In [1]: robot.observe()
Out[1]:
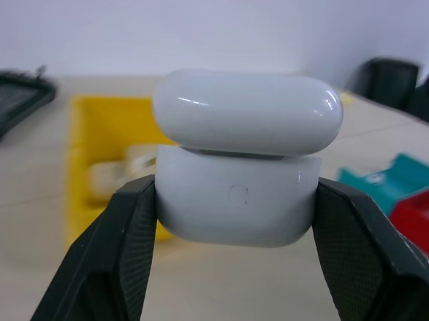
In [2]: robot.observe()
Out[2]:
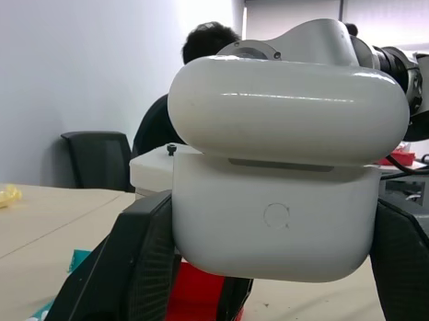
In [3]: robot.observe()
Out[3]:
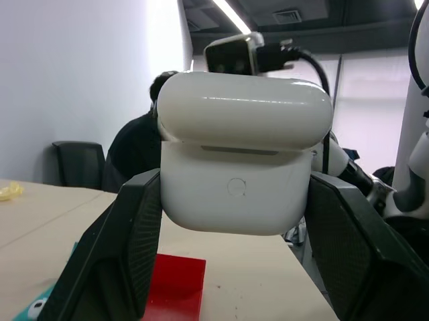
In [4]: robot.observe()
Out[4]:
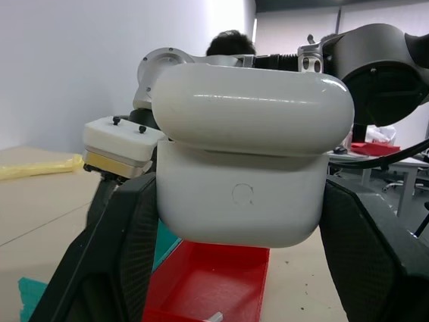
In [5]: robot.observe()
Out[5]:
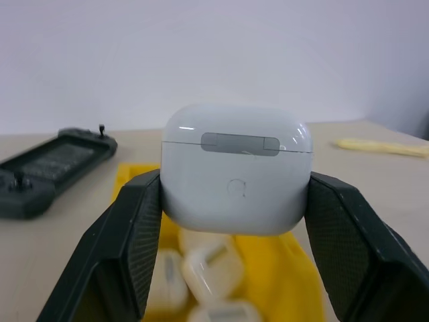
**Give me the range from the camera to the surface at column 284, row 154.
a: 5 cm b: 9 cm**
b

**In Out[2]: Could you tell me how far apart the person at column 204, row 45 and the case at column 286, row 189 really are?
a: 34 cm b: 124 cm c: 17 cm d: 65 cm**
b

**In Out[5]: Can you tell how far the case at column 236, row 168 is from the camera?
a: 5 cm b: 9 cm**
b

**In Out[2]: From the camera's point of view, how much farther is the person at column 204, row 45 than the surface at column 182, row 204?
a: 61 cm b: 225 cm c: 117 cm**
c

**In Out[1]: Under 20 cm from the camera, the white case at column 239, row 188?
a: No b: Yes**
b

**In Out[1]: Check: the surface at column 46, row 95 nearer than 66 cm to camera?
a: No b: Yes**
b

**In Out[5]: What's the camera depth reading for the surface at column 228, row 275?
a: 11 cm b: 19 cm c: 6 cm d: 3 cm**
b

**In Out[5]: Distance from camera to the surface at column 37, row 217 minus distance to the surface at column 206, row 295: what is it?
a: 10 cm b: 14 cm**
a

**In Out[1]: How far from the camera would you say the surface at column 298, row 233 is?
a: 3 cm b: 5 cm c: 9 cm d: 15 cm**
c

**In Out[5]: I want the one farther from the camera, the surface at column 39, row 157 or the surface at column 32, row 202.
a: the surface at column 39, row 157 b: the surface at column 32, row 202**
a

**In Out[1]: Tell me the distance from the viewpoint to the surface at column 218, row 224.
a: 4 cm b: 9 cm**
b

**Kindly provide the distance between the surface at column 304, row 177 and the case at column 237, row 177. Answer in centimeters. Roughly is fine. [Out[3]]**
2 cm

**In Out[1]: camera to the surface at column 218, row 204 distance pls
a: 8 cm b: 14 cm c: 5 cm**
a

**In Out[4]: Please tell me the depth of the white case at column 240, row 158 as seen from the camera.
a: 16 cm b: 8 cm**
b

